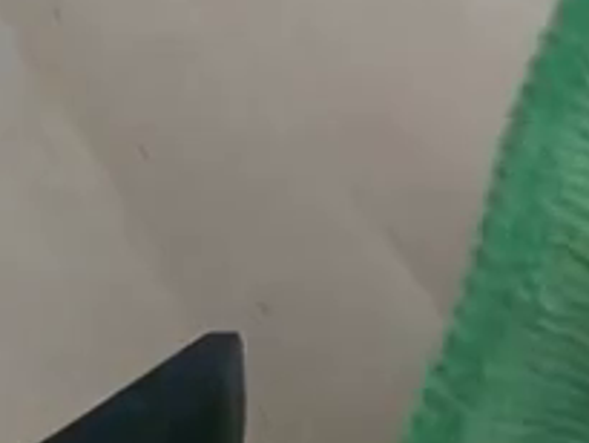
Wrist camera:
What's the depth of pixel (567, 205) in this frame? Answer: 9.6cm from the camera.
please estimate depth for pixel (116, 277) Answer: The camera is 19.4cm from pixel (116, 277).
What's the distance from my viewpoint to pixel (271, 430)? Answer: The camera is 17.9cm from pixel (271, 430).
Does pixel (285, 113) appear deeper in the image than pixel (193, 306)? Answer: Yes
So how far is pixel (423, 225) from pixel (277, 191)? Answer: They're about 3.4cm apart.
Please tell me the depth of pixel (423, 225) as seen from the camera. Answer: Approximately 21.4cm.
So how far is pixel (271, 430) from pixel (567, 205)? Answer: The distance is about 9.8cm.
